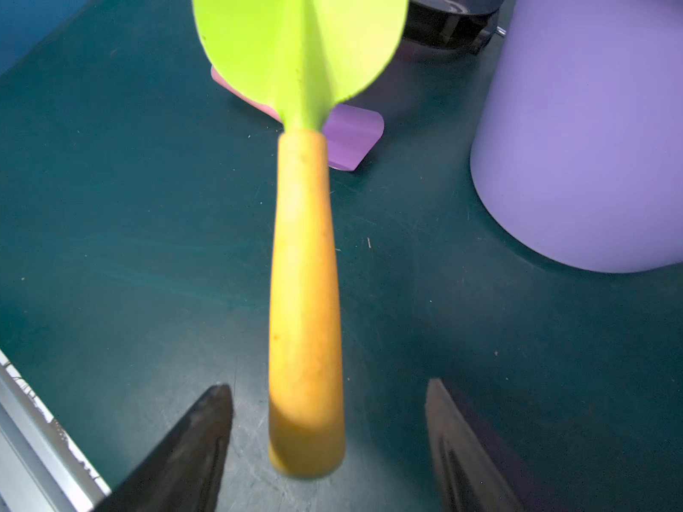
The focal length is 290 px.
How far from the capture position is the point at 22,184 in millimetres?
298

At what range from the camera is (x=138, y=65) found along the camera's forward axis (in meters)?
0.365

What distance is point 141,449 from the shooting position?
7.78 inches

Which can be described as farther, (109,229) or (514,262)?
(109,229)

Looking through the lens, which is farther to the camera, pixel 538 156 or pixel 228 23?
pixel 538 156

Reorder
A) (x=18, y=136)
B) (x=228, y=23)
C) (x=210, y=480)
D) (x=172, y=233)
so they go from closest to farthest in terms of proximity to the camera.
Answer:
(x=210, y=480), (x=228, y=23), (x=172, y=233), (x=18, y=136)

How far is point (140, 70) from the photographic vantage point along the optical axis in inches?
14.18

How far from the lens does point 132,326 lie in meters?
0.231

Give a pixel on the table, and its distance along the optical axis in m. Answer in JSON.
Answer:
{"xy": [83, 222], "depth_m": 0.273}

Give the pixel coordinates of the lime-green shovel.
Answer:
(305, 266)

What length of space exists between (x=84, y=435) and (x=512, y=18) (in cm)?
39.1

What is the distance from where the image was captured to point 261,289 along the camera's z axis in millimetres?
237

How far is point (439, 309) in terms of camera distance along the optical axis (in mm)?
224

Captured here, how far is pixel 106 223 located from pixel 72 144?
13.8 centimetres

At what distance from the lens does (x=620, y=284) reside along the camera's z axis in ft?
0.737

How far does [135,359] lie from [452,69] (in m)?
0.404

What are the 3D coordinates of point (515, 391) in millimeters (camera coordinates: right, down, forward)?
(112, 82, 202)

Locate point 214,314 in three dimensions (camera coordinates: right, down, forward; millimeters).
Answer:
(-107, 45, 231)

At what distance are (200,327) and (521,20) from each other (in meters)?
0.283
